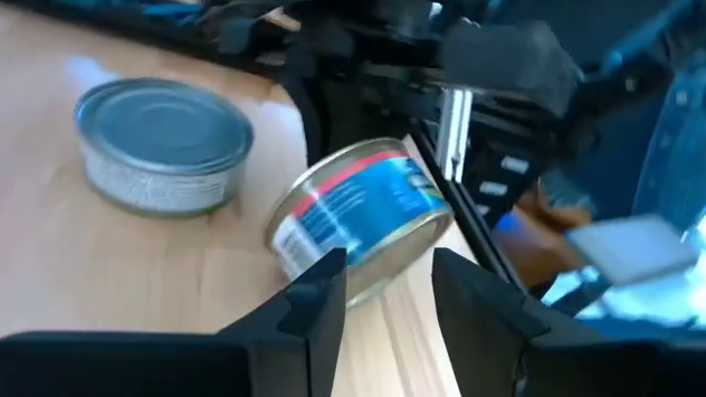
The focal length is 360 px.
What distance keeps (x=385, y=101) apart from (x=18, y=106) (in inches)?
8.06

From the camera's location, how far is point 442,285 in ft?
0.307

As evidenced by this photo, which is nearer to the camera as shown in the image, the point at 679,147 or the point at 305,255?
the point at 305,255

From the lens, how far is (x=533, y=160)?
46.7 cm

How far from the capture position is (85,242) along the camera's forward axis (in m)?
0.161

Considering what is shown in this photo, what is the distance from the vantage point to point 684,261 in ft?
1.590

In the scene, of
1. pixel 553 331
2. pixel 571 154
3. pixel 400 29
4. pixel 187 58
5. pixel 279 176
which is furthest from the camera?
pixel 571 154

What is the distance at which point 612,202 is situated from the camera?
0.689 meters

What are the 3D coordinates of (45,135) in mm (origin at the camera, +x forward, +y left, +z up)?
(195, 165, 34)

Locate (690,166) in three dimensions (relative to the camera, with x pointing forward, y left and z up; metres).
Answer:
(0.578, -0.552, 0.053)

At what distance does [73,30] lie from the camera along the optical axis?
0.887ft

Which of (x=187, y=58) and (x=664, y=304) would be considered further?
(x=664, y=304)

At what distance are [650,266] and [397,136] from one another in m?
0.468

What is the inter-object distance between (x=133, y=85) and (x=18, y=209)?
8.4 cm

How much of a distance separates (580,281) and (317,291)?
0.726 metres

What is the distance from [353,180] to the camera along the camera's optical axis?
0.140 metres

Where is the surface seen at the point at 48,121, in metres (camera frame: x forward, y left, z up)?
(0.202, 0.170, 0.043)

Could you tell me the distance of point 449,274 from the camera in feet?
0.290

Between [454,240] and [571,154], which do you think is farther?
[571,154]

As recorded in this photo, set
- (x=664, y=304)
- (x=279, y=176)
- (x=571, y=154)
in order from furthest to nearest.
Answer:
(x=664, y=304) → (x=571, y=154) → (x=279, y=176)

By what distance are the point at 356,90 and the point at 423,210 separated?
0.067 meters

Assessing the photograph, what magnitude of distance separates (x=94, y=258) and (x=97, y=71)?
6.29 inches

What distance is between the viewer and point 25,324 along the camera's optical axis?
0.429 ft
